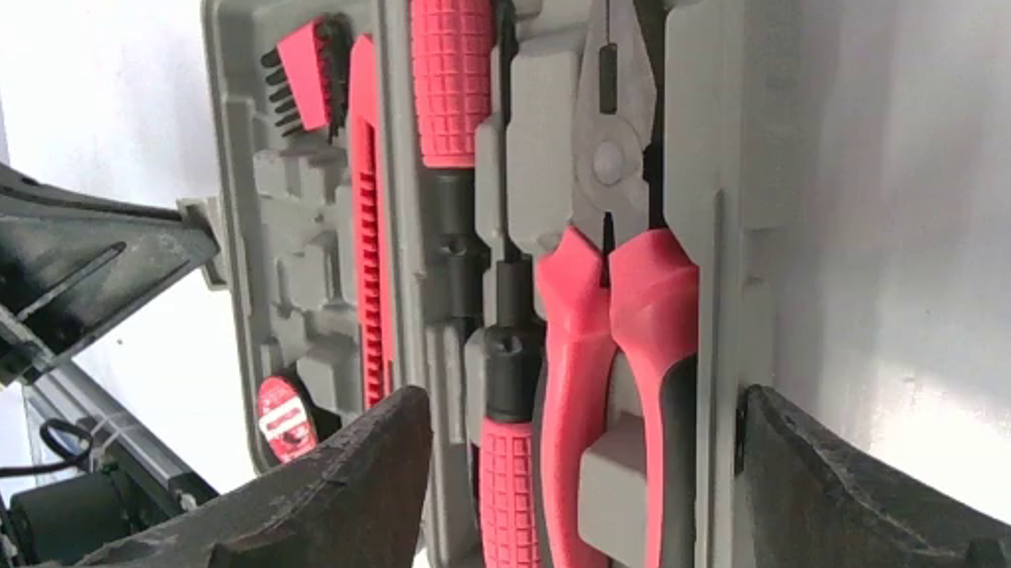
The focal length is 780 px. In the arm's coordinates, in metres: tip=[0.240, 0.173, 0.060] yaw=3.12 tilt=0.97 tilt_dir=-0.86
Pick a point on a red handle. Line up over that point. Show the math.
Red handle: at (452, 10)
Spot straight below the gripper: (625, 384)
Error right in the image ≈ -0.069 m
Error up in the image ≈ 0.080 m
Image right, in the arm's axes = (cos(yaw), sin(yaw)) = (cos(3.12), sin(3.12)) = (-1.000, 0.022)
Image up, in the arm's axes = (-sin(yaw), cos(yaw)) = (-0.022, -1.000)
Move = error right × image right + error up × image up = -0.069 × (-1.000, 0.022) + 0.080 × (-0.022, -1.000) = (0.067, -0.082) m
Goal = tip + move = (0.240, 0.173) + (0.067, -0.082) = (0.307, 0.091) m
Distance to move = √(0.067² + (-0.082)²) = 0.106 m
Already lined up (within 0.02 m)? 0.106 ≥ 0.02, so no
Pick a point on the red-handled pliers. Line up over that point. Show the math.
Red-handled pliers: at (618, 284)
Spot straight below the gripper: (625, 384)
Error right in the image ≈ -0.003 m
Error up in the image ≈ 0.020 m
Image right, in the arm's axes = (cos(yaw), sin(yaw)) = (cos(3.12), sin(3.12)) = (-1.000, 0.022)
Image up, in the arm's axes = (-sin(yaw), cos(yaw)) = (-0.022, -1.000)
Move = error right × image right + error up × image up = -0.003 × (-1.000, 0.022) + 0.020 × (-0.022, -1.000) = (0.003, -0.020) m
Goal = tip + move = (0.240, 0.173) + (0.003, -0.020) = (0.243, 0.153) m
Distance to move = √(0.003² + (-0.020)²) = 0.02022 m
Already lined up (within 0.02 m)? 0.02022 ≥ 0.02, so no
